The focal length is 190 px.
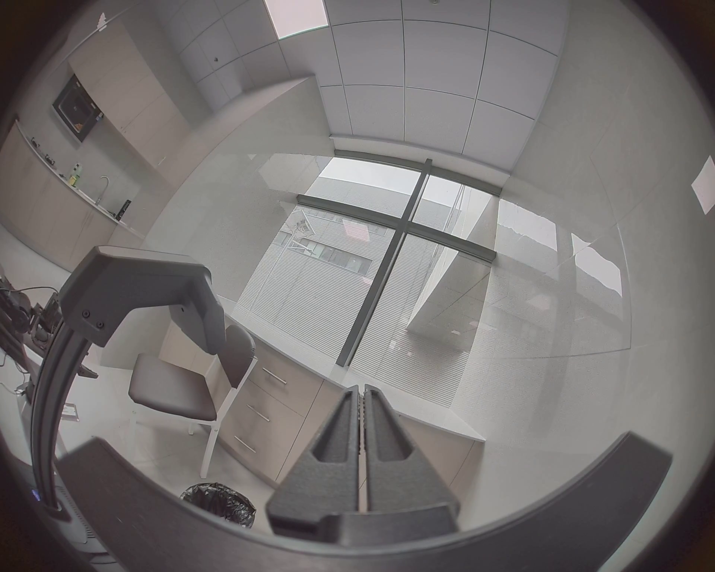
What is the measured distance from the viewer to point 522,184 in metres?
1.101

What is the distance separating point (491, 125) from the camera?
42.82 inches

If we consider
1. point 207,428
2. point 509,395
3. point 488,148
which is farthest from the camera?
point 488,148

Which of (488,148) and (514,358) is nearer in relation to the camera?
(514,358)

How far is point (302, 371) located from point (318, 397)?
0.145 metres

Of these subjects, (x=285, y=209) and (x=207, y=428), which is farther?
(x=285, y=209)

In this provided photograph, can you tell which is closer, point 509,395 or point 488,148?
point 509,395

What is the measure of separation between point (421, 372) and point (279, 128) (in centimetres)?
227.4

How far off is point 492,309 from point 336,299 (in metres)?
1.159

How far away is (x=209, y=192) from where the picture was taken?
1059 millimetres

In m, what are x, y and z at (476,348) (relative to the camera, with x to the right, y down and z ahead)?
(0.834, 0.446, 1.188)

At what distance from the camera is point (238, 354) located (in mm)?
730

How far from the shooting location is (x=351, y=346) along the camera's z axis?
129.1 cm

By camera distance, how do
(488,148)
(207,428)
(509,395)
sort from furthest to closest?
(488,148)
(207,428)
(509,395)

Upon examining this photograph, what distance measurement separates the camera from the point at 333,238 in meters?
1.744

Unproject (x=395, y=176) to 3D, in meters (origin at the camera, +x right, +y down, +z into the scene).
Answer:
(0.417, -1.194, 1.934)

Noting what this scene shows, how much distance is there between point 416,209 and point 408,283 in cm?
78.0

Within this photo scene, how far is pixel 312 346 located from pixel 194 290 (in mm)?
1311

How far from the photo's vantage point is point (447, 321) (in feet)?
4.410

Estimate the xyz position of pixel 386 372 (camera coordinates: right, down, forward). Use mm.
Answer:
(204, 614, 1274)

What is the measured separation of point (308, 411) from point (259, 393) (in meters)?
0.278

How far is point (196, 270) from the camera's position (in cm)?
19.2

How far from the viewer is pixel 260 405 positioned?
821 mm
